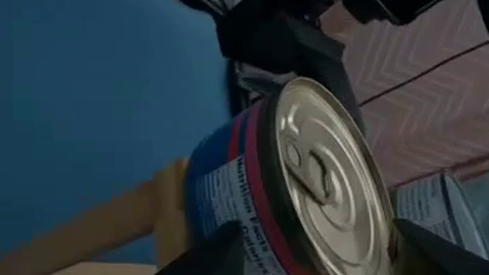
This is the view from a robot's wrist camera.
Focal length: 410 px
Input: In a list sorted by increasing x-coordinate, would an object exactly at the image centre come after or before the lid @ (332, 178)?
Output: before
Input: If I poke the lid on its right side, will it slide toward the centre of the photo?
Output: yes
